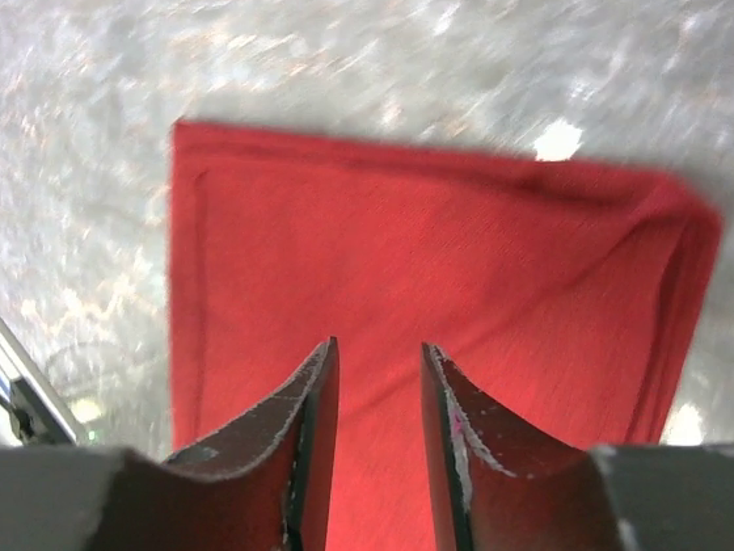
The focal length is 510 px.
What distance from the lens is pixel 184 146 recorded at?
0.898ft

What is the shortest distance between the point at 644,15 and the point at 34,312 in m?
0.518

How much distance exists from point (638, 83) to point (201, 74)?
21.5 centimetres

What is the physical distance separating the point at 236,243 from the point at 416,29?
0.454 feet

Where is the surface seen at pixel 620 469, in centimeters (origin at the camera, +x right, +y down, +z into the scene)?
(1.7, 1.3, 3.3)

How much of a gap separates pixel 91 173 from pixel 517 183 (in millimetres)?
311

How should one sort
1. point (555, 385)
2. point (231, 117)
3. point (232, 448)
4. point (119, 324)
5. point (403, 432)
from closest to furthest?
point (232, 448) < point (555, 385) < point (403, 432) < point (231, 117) < point (119, 324)

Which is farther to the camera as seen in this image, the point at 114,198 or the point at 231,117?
the point at 114,198

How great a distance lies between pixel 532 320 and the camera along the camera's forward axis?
187 mm

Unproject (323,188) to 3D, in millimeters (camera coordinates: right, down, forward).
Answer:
(-20, -39, 232)

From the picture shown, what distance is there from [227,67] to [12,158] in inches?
11.31

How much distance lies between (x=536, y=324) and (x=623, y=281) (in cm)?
3.5

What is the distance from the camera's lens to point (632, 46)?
0.154 metres

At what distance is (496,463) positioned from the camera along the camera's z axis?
0.211 ft

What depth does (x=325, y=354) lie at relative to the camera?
0.441 feet

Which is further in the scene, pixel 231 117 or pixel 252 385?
pixel 252 385

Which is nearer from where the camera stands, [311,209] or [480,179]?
[480,179]

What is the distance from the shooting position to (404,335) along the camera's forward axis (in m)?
0.225

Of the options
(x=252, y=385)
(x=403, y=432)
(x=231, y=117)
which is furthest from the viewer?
(x=252, y=385)

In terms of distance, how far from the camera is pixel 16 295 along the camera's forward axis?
49.6cm

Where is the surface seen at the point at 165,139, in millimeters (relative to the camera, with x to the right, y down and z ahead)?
(-118, -80, 305)

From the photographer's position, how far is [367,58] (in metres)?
0.211

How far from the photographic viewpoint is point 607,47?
15.8 centimetres
